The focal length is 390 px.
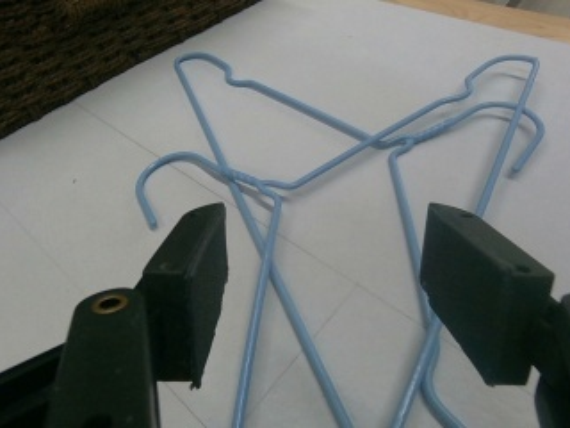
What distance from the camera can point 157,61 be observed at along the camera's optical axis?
0.360m

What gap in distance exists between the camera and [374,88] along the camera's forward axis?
30.3cm

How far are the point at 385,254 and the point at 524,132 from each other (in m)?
0.141

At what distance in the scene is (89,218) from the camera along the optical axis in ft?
0.785

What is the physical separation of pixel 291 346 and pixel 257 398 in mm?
26

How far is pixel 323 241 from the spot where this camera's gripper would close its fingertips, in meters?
0.101

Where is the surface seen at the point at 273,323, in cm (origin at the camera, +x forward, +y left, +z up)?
(18.3, 0.5, -5.2)

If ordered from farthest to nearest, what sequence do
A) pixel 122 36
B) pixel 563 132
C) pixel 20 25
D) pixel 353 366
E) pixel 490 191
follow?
pixel 122 36 > pixel 20 25 > pixel 563 132 > pixel 490 191 > pixel 353 366

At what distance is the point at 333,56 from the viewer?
0.341m

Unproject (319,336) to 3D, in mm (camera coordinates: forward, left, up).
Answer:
(177, -16, -56)

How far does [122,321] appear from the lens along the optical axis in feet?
0.202

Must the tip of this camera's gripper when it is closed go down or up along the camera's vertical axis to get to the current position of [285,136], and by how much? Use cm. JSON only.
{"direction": "up", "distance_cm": 6.1}

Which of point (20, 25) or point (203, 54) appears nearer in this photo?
point (20, 25)

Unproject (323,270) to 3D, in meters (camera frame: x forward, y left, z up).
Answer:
(0.200, -0.020, -0.029)

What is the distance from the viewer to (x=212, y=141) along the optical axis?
0.904ft

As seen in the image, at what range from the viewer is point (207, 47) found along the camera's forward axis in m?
0.370

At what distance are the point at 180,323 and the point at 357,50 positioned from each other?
33.0cm

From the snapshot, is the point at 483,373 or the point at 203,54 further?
the point at 203,54

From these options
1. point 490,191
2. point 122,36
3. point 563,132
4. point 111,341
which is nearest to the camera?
point 111,341

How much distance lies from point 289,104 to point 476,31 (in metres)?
0.196

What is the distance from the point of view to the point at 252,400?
0.531 feet

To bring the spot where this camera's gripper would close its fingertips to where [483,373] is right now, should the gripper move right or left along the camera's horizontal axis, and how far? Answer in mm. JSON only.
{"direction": "right", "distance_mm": 30}

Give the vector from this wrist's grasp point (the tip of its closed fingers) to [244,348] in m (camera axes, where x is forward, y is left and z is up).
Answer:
(0.065, 0.028, -0.055)

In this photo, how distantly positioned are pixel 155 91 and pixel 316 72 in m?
0.136

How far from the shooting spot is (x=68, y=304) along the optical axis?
0.201 meters

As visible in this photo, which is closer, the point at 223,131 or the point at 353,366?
the point at 353,366

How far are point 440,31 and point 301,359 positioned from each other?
0.326 metres
